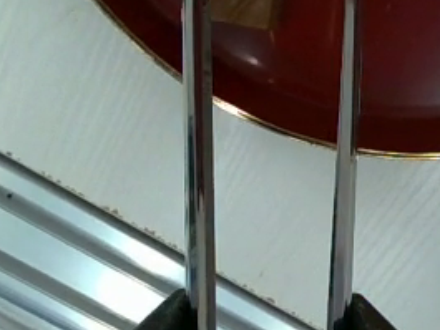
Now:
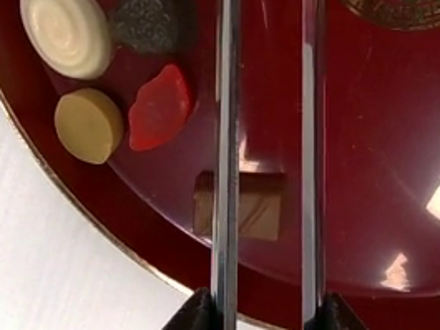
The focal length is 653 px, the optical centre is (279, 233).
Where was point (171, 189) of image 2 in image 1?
out of view
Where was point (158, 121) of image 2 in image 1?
out of view
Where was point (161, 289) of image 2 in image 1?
[144, 87]
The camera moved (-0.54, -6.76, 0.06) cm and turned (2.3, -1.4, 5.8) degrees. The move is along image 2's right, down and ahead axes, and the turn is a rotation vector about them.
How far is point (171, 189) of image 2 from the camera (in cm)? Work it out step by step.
Same point in image 1: out of view, so can't triangulate
Estimated depth ≈ 25.1 cm
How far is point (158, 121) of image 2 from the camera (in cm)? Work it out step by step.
Same point in image 1: out of view, so can't triangulate
Estimated depth ≈ 23.2 cm
